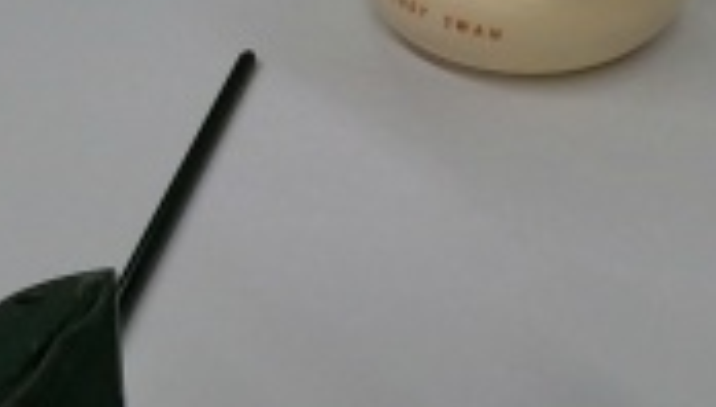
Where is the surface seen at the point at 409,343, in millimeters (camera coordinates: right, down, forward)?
(12, 31, 198)

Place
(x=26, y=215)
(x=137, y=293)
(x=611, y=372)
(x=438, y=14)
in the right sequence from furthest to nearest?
(x=438, y=14) → (x=26, y=215) → (x=137, y=293) → (x=611, y=372)

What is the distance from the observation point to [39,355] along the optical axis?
78 mm

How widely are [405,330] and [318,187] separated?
0.054m

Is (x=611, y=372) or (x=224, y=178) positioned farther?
(x=224, y=178)

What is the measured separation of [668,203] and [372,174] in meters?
0.076

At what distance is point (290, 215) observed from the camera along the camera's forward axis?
0.755 ft

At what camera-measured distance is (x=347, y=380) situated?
191 mm

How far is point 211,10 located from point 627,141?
0.476ft

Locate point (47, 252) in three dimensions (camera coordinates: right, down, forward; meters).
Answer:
(-0.079, 0.013, 0.226)

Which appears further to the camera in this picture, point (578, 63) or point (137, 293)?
point (578, 63)

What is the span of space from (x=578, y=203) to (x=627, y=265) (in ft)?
0.077

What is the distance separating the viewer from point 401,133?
0.825ft

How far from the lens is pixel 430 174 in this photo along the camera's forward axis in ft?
0.782

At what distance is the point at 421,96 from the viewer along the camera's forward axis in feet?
0.865

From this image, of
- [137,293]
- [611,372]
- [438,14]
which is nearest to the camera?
[611,372]

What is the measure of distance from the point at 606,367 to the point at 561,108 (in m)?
0.090

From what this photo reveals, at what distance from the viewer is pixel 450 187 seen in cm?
23.4

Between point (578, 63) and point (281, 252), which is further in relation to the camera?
point (578, 63)

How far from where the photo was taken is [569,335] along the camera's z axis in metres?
0.197

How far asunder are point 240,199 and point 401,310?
0.187 feet

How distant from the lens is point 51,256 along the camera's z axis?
22.5cm

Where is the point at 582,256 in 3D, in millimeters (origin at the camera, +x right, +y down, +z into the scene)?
(54, 13, 214)
